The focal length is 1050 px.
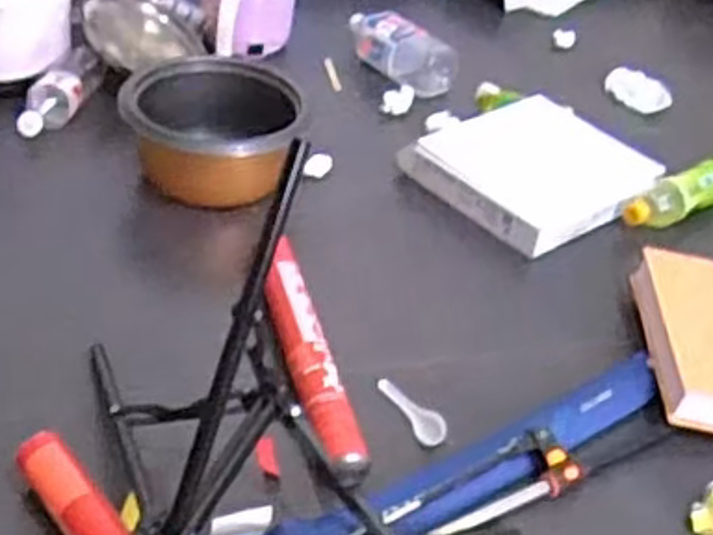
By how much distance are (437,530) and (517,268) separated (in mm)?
495

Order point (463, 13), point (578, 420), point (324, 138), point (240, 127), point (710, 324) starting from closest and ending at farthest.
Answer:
1. point (578, 420)
2. point (710, 324)
3. point (240, 127)
4. point (324, 138)
5. point (463, 13)

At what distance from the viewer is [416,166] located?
5.059 ft

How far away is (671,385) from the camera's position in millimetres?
1197

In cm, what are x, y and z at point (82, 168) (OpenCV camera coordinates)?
(-39.6, -14.4, 149.8)

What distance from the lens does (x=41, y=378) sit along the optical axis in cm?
123.3

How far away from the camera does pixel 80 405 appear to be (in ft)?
4.01

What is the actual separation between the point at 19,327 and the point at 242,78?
0.46m

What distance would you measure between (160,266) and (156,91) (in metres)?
0.25

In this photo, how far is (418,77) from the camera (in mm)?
1792

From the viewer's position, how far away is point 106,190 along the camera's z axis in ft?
4.80

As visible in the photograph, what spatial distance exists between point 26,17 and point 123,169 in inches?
11.02

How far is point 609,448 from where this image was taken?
1137mm

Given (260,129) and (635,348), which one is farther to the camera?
(260,129)

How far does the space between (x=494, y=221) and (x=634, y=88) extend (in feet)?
1.82

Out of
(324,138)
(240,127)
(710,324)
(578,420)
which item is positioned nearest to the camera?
(578,420)

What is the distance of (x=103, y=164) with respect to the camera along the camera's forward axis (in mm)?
1514

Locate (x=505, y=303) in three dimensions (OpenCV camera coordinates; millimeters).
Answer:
(187, 46, 1364)

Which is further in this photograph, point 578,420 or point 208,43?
point 208,43

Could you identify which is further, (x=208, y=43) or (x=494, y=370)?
(x=208, y=43)

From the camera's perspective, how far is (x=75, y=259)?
1353 mm

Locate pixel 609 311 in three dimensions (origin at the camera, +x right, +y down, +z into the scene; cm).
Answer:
(32.3, 5.6, 139.8)

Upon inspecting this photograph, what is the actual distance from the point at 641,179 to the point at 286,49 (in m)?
0.64
